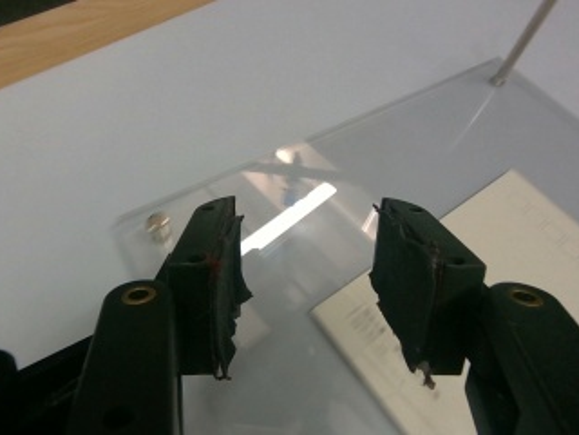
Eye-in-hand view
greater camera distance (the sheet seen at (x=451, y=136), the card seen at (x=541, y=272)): the sheet
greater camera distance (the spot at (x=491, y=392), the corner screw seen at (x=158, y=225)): the corner screw seen at (x=158, y=225)
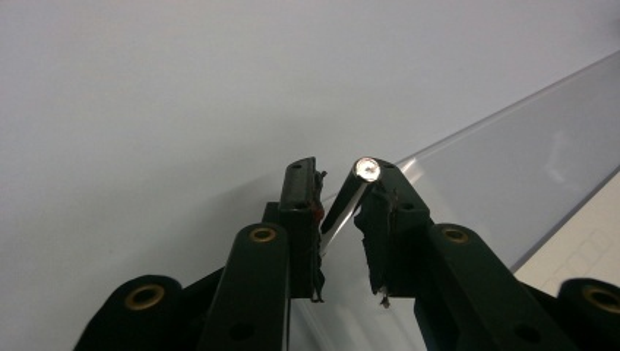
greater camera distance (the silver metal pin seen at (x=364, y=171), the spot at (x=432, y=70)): the spot at (x=432, y=70)
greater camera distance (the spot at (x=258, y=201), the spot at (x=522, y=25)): the spot at (x=522, y=25)
